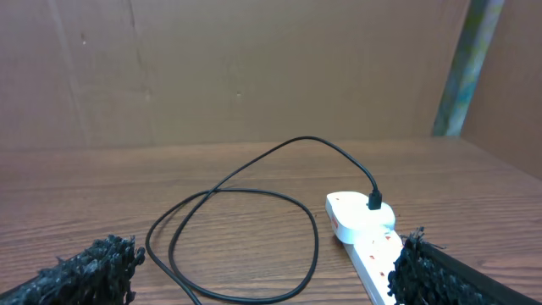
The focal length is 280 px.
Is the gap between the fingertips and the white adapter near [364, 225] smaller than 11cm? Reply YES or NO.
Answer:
NO
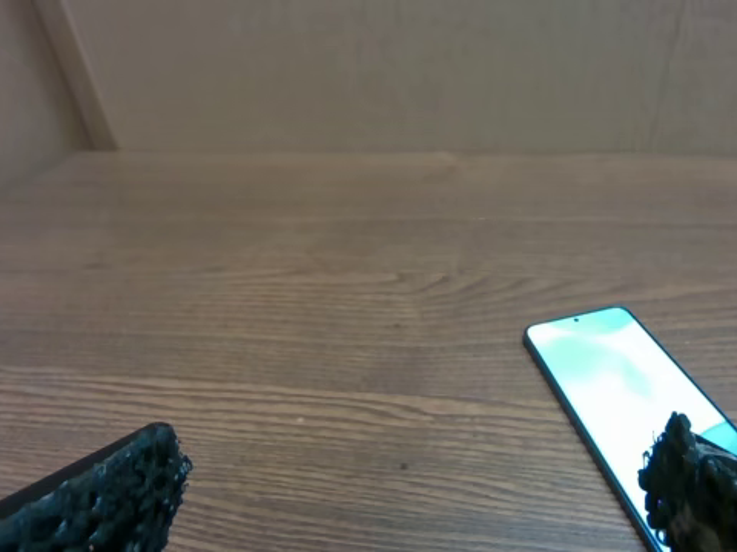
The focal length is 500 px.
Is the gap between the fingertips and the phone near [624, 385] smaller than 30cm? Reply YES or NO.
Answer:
YES
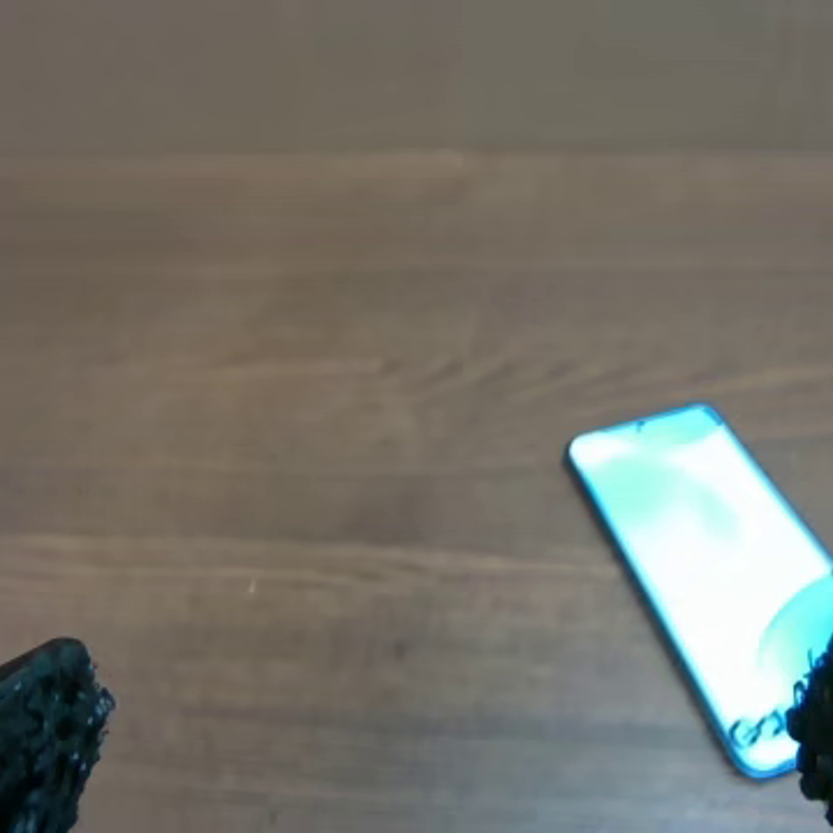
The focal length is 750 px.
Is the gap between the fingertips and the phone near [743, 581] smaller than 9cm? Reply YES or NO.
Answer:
NO
